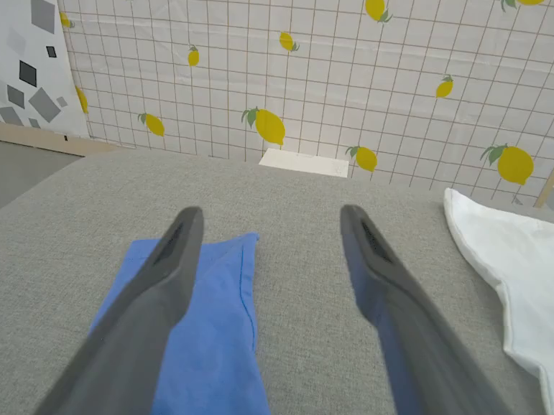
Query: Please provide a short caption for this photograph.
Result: Gripper above cloths on a grey surface
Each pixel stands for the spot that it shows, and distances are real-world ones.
Query: Measure the spot at pixel 55,118 to the spot at pixel 215,96, straight line.
Result: 0.566 m
Query: Give me the range from the camera to the point located at 209,348.
Result: 0.205 m
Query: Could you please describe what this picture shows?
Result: Two dark gripper fingers extend over a grey textured surface holding a blue cloth and a white cloth, with a white grid backdrop decorated with yellow lemons behind it.
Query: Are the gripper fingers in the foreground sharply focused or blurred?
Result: Blurred
Query: Who's farther from the camera here, the spot at pixel 333,299 or the lemon-patterned grid wall located at 339,54?
Result: the lemon-patterned grid wall located at 339,54
Query: How far apart, point to point, are the point located at 209,348 and the lemon-patterned grid wall located at 339,54?
Result: 0.745 m
